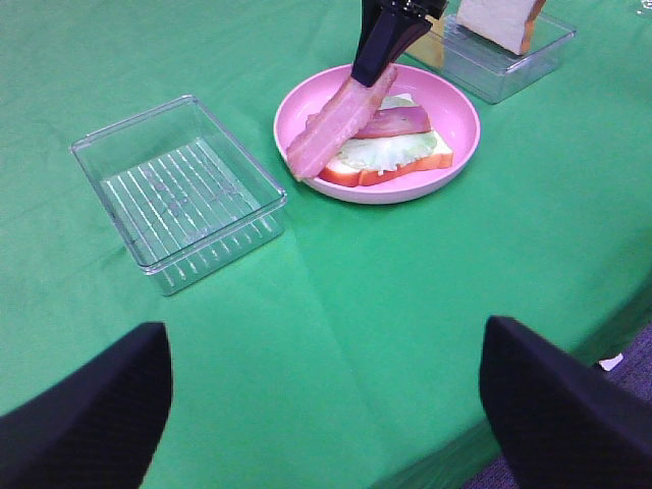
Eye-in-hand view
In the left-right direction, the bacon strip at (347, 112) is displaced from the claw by 27 millimeters to the right.
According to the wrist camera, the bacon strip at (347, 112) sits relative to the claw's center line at 3 millimeters up.
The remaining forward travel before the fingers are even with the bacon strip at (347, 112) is 364 millimeters.
